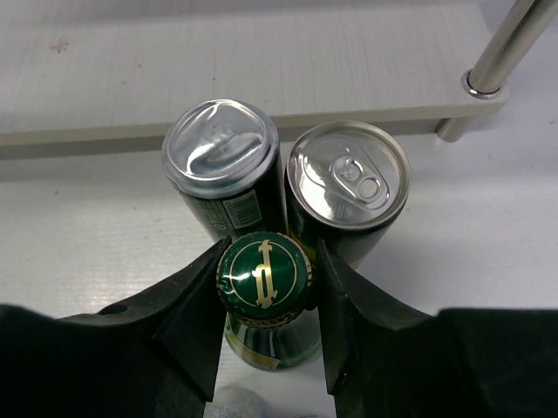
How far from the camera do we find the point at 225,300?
0.370ft

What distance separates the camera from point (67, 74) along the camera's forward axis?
0.934 feet

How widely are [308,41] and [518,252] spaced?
9.81 inches

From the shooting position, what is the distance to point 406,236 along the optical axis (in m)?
0.290

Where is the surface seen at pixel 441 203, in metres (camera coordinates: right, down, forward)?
(0.137, -0.003, 0.300)

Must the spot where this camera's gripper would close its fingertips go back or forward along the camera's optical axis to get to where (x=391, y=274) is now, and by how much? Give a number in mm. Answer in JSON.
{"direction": "forward", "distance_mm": 130}

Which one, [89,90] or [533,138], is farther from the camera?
[533,138]

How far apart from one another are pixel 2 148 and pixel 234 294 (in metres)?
0.357

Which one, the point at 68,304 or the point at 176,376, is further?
the point at 68,304

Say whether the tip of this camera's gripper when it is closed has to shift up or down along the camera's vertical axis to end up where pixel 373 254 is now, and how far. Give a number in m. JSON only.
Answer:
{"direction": "down", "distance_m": 0.021}

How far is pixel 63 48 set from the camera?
0.969 ft

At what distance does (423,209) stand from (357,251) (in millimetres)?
158

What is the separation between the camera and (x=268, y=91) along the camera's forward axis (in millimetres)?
271

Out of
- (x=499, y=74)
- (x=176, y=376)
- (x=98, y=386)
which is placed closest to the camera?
(x=98, y=386)

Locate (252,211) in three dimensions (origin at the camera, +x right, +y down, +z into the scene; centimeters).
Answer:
(-1.7, 0.2, 17.2)

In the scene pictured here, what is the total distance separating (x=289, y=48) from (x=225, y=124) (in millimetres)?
160

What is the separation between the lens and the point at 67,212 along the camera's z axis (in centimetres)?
30.8

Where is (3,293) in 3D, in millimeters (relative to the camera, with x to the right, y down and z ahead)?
(-236, 72, 282)

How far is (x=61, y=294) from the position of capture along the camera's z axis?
28.1cm

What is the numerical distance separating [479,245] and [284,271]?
0.771 feet

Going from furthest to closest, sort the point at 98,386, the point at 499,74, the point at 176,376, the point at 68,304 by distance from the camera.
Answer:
1. the point at 68,304
2. the point at 499,74
3. the point at 176,376
4. the point at 98,386

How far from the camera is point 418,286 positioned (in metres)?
0.275

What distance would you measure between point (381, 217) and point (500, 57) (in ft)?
0.577

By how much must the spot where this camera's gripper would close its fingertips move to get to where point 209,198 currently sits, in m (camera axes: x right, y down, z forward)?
(-0.029, -0.022, 0.006)

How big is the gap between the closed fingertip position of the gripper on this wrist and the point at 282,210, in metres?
0.051

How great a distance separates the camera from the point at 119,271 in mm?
287
